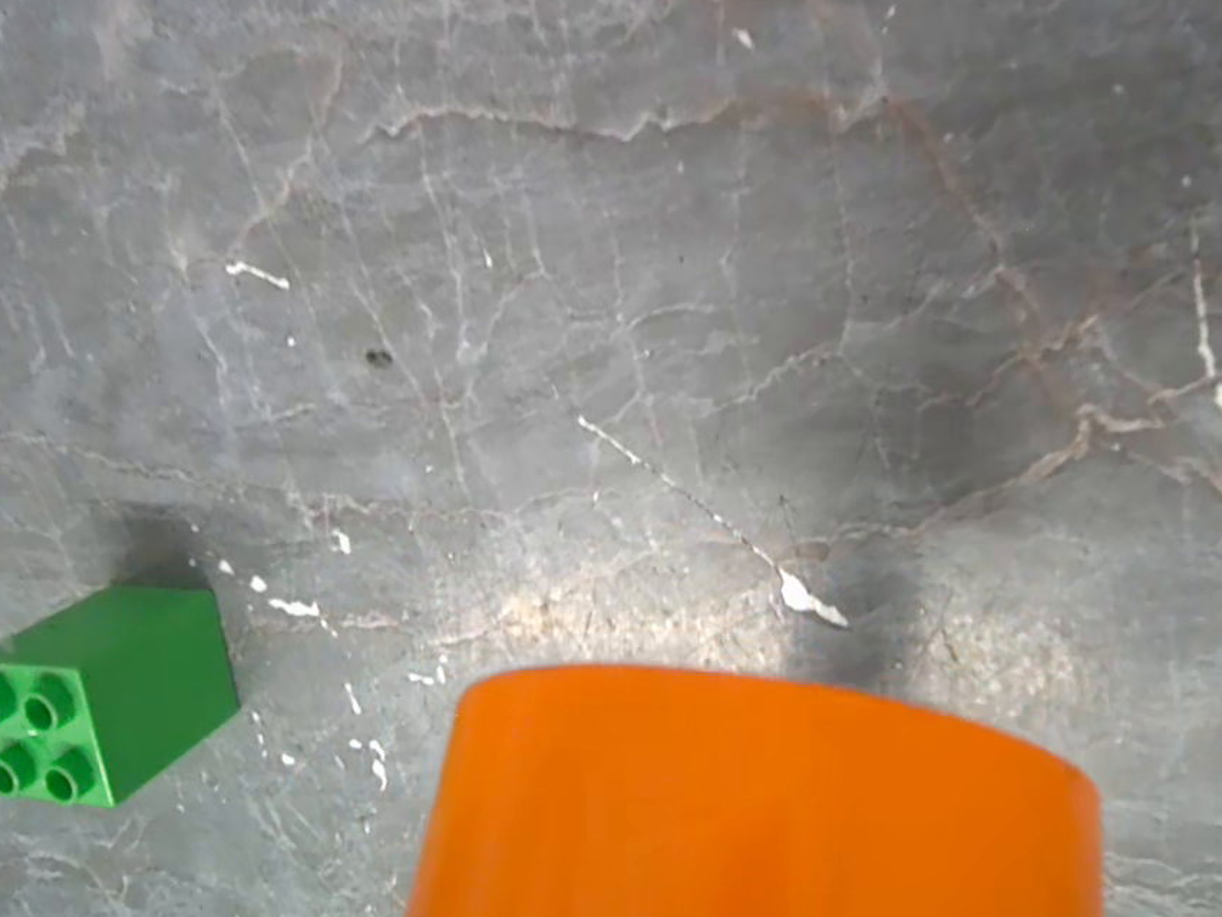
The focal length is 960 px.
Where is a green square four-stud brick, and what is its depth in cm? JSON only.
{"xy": [99, 693], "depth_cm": 20.5}
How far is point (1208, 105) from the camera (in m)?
0.157
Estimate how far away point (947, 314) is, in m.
0.176
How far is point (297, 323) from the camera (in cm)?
20.9
